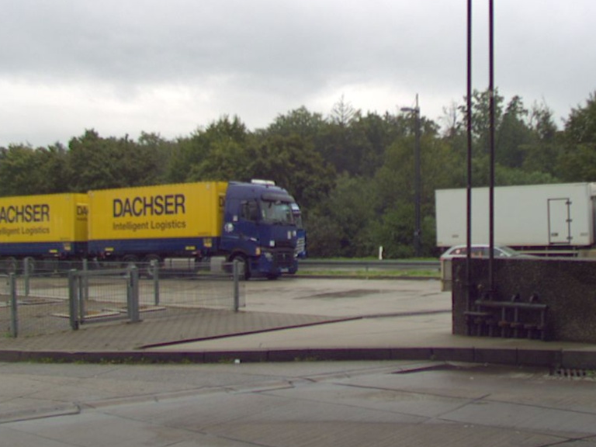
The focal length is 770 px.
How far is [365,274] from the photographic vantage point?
32.8 meters

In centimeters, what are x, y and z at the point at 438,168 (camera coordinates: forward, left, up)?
(4816, -870, 329)

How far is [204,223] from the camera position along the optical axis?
105ft

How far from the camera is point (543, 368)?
9032 millimetres

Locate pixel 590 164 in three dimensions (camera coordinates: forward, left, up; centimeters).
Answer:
(4309, -1629, 318)

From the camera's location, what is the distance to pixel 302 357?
9518 mm

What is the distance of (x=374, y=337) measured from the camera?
35.0 feet

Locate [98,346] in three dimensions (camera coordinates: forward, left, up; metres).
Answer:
(10.43, 2.70, -1.61)

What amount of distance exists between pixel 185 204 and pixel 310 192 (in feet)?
70.4

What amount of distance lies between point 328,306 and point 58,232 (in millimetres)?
22459

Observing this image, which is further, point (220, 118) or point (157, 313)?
point (220, 118)

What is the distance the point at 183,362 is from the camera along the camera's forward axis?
375 inches

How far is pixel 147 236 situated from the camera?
33.7 metres

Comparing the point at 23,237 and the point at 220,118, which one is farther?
the point at 220,118

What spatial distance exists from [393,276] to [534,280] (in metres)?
20.9

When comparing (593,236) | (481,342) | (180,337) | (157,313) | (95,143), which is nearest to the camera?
(481,342)

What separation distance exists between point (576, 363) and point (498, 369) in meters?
0.89

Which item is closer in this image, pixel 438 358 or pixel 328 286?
pixel 438 358

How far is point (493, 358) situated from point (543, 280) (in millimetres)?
1376

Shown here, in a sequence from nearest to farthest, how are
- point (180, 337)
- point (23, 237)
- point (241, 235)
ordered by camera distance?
point (180, 337)
point (241, 235)
point (23, 237)

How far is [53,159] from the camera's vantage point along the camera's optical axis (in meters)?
61.5

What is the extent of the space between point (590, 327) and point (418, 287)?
16.3 m

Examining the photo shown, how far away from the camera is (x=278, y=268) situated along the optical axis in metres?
31.1
